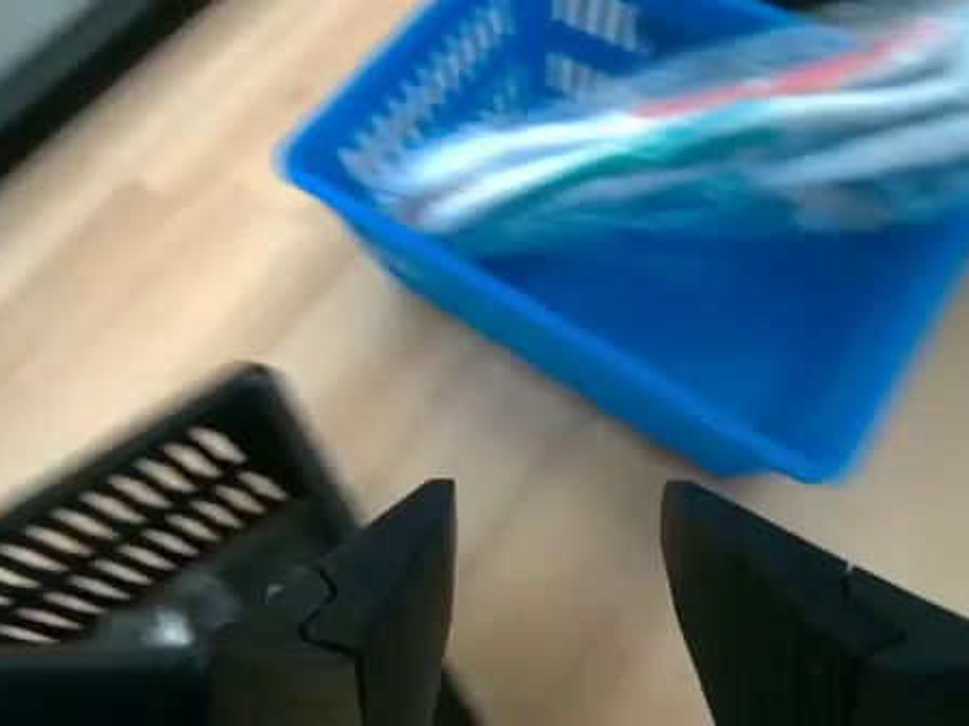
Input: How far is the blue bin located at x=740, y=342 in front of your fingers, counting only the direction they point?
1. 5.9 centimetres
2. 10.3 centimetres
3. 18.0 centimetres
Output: 2
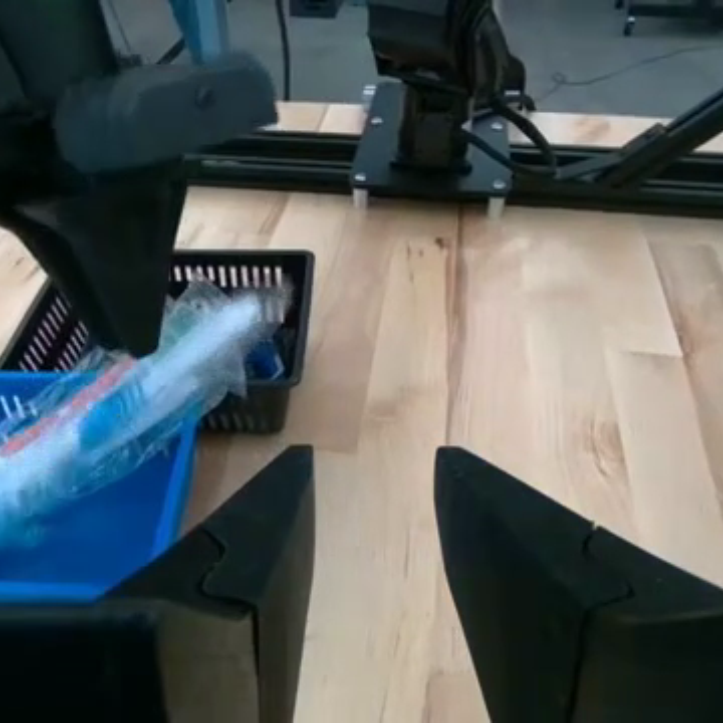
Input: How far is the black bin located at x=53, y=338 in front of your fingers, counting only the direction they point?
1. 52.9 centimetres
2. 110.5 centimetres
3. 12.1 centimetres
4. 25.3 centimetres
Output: 4
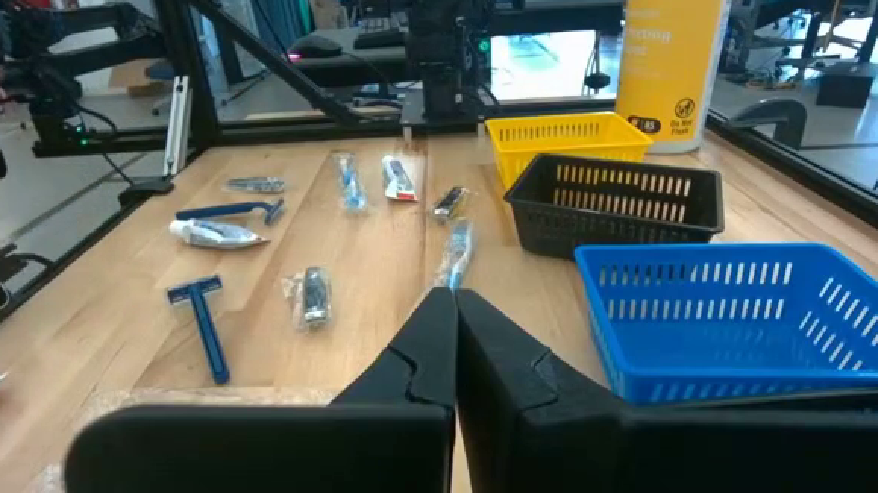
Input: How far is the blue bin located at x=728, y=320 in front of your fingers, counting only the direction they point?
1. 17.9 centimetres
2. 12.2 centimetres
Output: 1
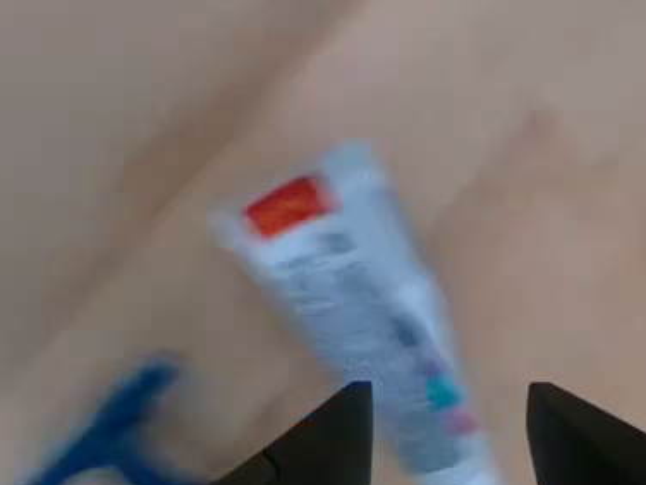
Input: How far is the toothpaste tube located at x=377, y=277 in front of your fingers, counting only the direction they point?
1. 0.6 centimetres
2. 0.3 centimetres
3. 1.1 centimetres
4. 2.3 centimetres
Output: 4
